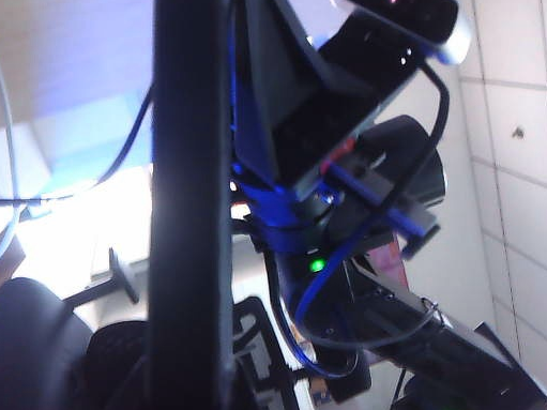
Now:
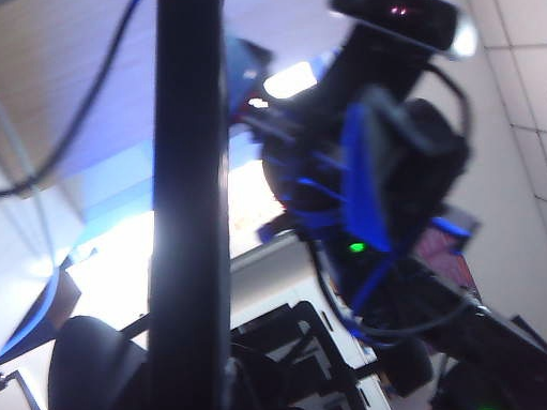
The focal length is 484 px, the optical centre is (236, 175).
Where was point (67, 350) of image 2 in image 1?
[6, 310]
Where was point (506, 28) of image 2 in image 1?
[483, 62]
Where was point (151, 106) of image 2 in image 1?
[150, 53]
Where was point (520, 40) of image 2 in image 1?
[494, 75]
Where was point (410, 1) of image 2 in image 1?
moved
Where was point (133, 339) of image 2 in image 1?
[75, 311]
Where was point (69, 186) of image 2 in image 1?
[39, 130]
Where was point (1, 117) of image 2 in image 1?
out of view
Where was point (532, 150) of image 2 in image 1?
[487, 183]
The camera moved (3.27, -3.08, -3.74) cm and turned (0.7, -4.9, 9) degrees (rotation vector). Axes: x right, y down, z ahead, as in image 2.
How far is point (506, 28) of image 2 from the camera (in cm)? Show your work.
Match in image 1: (483, 62)
Lens distortion: small
Corrected for the turn = (483, 62) rotated by (-0.7, 4.9, -9) degrees = (515, 21)
Disparity in x = 515 - 506 = 9 px, too small to triangulate
Depth by eye ~ 303.4 cm
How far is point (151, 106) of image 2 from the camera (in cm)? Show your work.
Match in image 1: (150, 53)
Lens distortion: small
Corrected for the turn = (150, 53) rotated by (-0.7, 4.9, -9) degrees = (175, 72)
Disparity in y = 72 - 106 = -34 px
Pixels from centre = 72 - 175 = -103 px
Depth = (focal length * move down - pixels from centre * move ahead) / disparity = (484 * (-3.08) - (-103) * (-3.74)) / (-34) = (-1490.72 - 385.22) / (-34) = -1875.94 / (-34) = 55.2 cm
